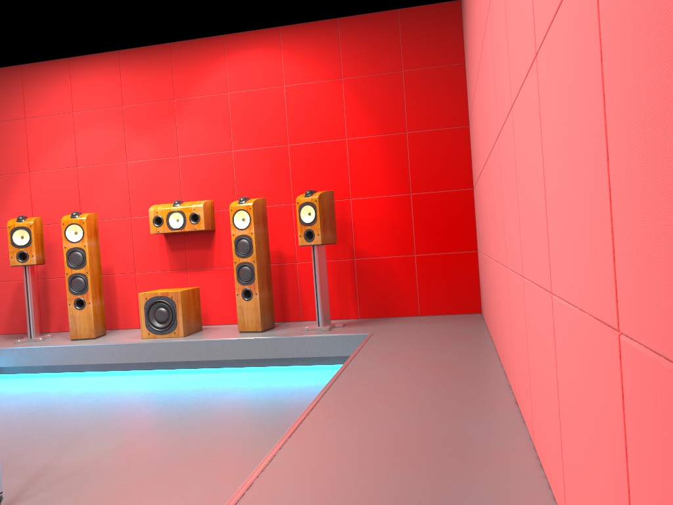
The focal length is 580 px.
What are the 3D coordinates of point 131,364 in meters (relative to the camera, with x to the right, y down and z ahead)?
(-1.62, 0.89, 4.62)

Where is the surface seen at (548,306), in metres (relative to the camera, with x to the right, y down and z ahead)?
(0.46, 0.12, 1.28)

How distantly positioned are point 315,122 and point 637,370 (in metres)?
4.42

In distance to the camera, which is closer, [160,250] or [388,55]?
[388,55]

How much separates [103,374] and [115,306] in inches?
35.3

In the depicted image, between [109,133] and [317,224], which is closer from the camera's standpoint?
[317,224]

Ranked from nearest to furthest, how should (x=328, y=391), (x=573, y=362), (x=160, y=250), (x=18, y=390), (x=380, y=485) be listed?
(x=573, y=362) → (x=380, y=485) → (x=328, y=391) → (x=18, y=390) → (x=160, y=250)

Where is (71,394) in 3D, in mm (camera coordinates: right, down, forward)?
(-1793, 958, 3941)

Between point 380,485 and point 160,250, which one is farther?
point 160,250

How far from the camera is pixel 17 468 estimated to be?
256 centimetres

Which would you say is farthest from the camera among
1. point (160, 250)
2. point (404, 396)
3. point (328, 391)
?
point (160, 250)

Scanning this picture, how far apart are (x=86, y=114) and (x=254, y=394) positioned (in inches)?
128

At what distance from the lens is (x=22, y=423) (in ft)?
10.8

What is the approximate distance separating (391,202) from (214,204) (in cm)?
154

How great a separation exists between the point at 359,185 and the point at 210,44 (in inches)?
70.8

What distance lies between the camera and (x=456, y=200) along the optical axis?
467cm

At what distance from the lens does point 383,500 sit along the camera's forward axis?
143 centimetres

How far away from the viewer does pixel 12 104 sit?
5.43 m

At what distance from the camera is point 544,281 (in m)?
1.31

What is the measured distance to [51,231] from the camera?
17.7 feet

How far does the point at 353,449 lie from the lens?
180cm

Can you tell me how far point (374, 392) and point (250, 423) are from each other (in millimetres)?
854

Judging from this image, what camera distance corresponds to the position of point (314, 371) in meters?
4.12
